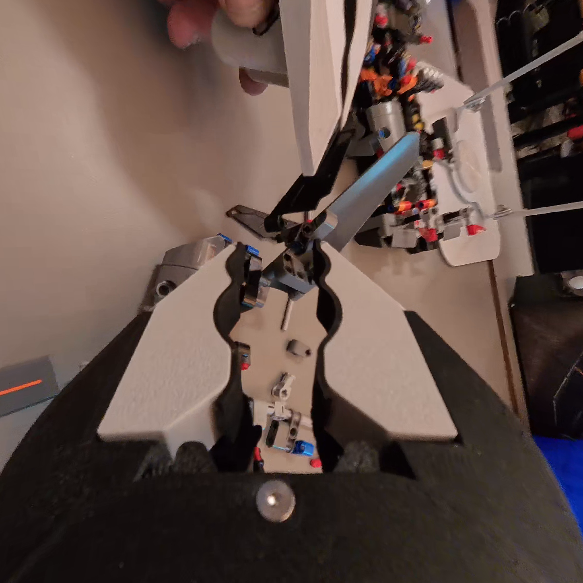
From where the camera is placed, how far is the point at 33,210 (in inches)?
5.04

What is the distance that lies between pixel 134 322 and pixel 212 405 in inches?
1.41

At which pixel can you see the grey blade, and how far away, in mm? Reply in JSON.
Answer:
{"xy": [373, 186], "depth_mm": 147}

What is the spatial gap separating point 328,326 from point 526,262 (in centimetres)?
54.5

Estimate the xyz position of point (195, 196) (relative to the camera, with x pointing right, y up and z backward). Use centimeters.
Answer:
(-5.3, 5.3, -17.4)

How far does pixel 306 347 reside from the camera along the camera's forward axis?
0.677ft

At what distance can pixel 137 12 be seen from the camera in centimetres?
15.9

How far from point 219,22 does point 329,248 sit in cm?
10.7

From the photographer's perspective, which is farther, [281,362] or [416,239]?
[416,239]

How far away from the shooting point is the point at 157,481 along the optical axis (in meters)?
0.05

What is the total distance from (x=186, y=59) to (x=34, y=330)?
0.527 feet

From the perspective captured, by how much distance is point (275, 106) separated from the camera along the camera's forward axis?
215 mm

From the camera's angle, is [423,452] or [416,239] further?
[416,239]

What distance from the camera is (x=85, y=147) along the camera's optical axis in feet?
0.46

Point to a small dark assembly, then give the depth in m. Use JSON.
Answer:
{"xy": [290, 272], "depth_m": 0.146}

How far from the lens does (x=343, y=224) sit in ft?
0.49

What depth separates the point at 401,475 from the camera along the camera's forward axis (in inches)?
2.55

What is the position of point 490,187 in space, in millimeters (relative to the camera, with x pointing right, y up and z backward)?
(270, 142, -442)

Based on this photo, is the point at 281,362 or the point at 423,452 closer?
the point at 423,452
